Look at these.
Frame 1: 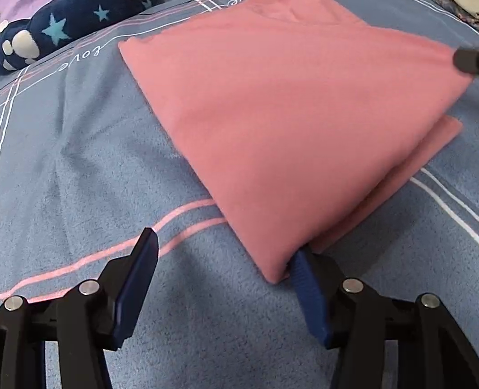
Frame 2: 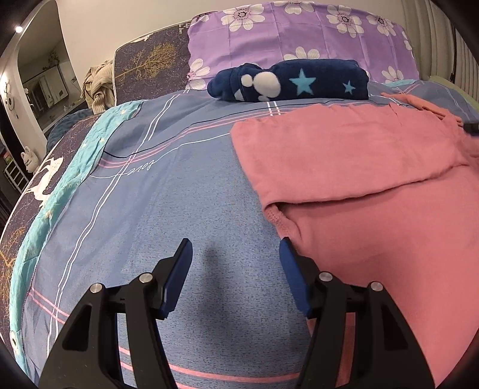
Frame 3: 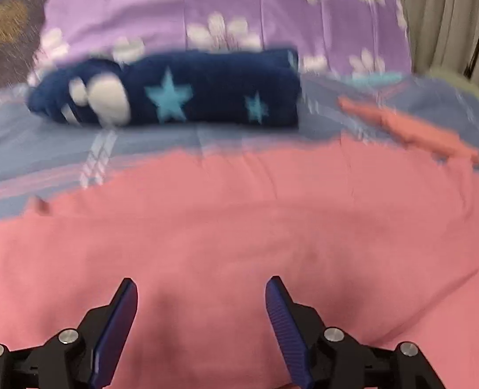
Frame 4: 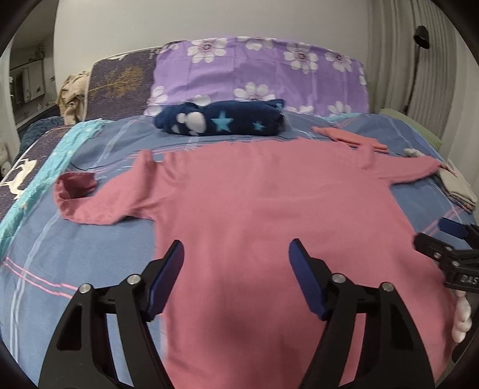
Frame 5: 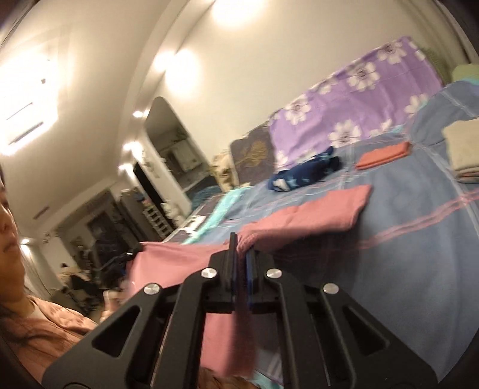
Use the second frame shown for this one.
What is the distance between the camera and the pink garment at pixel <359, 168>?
15.6 cm
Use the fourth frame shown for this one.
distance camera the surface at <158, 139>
47.0 cm
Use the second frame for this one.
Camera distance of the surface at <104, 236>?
18.8 cm
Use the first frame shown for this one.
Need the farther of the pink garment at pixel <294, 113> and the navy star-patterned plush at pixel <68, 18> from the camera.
the navy star-patterned plush
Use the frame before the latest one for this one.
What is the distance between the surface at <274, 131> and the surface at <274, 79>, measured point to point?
71.8 cm
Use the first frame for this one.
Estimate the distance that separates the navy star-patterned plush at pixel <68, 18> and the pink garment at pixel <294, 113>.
39.8 cm
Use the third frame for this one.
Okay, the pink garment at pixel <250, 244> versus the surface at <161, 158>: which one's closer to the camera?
the pink garment at pixel <250, 244>
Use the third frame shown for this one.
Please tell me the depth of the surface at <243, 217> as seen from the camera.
18.3 cm
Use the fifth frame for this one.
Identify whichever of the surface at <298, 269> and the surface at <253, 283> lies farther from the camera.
the surface at <298, 269>
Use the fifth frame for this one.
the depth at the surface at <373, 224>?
29.1 cm
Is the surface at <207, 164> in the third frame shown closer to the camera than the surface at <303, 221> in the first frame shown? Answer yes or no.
no
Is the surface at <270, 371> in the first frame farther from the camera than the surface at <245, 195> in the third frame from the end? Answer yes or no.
no
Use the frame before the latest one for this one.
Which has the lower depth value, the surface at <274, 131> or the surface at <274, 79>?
the surface at <274, 131>
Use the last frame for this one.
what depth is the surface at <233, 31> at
129.3 cm
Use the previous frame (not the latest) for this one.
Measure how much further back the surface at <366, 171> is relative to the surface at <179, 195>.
5.6 cm
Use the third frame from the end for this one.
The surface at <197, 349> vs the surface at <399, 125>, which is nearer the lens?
the surface at <197, 349>
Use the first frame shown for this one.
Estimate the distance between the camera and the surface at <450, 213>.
13.2 cm
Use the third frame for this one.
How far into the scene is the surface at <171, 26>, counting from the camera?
70.1 cm
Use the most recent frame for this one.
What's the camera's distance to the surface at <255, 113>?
160.9 cm
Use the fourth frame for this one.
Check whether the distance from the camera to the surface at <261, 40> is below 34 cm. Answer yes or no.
no
